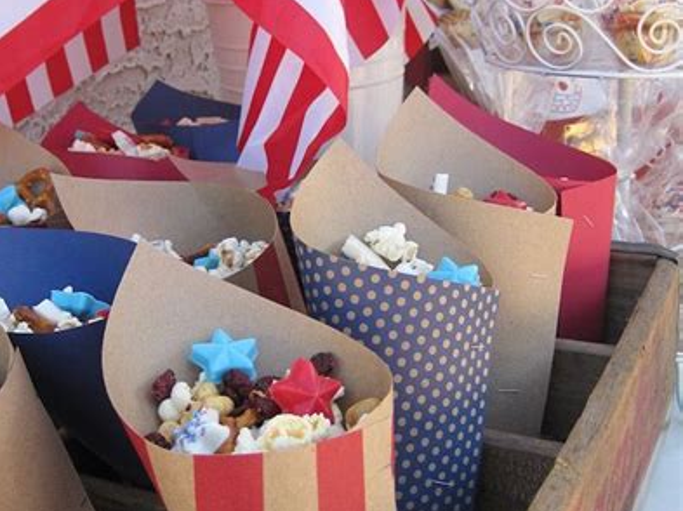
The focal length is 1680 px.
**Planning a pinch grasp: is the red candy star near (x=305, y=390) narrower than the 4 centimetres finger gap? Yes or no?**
Yes.

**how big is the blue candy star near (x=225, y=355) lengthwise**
Approx. 2.2 centimetres.

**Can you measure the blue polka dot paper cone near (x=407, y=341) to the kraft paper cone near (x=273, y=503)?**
Approx. 11.7 centimetres.

